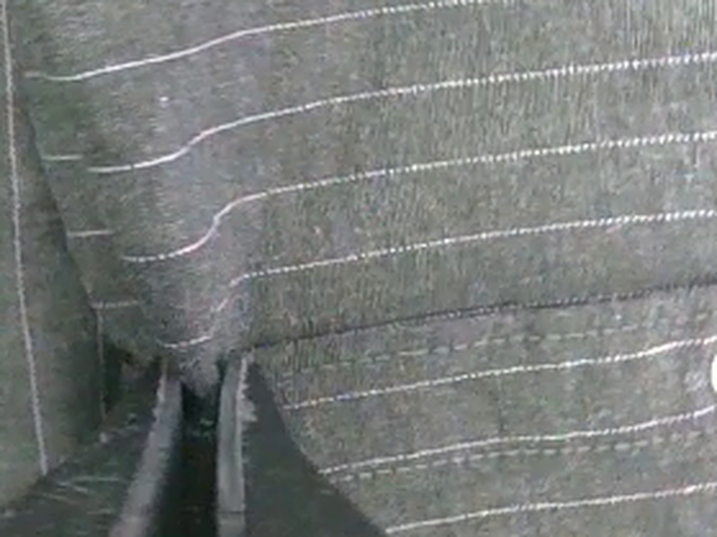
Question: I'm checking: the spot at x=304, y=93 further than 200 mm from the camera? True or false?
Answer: false

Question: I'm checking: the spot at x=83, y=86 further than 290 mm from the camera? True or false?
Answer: false

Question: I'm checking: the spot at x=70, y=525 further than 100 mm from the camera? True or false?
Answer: false

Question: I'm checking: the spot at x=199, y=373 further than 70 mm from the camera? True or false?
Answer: true

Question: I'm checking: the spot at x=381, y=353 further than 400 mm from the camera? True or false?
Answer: false

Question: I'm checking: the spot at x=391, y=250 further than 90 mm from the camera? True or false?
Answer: true

